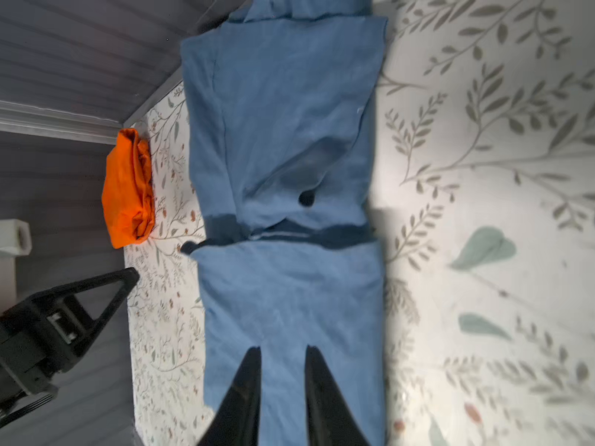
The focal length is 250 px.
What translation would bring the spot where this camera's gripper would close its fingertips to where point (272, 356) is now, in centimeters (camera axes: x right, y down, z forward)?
(-1.8, 7.0, 14.4)

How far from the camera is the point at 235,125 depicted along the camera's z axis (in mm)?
267

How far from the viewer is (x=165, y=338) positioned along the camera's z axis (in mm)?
458

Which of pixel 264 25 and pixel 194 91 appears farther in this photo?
pixel 194 91

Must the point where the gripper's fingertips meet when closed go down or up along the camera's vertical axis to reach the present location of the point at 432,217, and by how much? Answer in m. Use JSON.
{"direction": "up", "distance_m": 0.052}

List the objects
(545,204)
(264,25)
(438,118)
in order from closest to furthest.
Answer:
1. (545,204)
2. (438,118)
3. (264,25)

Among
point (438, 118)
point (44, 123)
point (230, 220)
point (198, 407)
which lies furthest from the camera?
point (44, 123)

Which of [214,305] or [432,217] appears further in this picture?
[214,305]

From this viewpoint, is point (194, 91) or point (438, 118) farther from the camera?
point (194, 91)

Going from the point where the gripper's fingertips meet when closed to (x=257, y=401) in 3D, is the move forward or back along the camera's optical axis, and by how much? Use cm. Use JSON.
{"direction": "back", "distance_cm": 1.8}

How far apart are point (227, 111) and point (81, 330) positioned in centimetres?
24.4

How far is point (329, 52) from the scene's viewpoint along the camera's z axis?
17.9 cm

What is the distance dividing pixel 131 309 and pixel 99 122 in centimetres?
43.9

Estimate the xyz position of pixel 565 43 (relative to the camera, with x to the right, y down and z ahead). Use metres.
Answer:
(0.117, -0.074, 0.115)

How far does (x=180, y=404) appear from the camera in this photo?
0.431m

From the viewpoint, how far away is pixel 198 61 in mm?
285

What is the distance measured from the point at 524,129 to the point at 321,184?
0.114 m

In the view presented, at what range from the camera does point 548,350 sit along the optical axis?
127 mm

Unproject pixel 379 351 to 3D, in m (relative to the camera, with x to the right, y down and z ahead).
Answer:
(0.053, 0.079, 0.171)

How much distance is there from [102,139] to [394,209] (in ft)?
2.432

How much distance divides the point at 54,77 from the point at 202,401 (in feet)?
1.829

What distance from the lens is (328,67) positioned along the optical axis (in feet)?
0.597

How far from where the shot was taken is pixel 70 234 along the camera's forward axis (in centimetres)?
57.1

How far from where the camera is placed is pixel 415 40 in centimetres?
15.3

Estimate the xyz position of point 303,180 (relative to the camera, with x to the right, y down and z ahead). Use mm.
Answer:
(4, -29, 183)

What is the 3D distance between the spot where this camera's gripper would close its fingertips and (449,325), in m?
0.112

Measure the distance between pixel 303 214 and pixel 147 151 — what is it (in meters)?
0.380
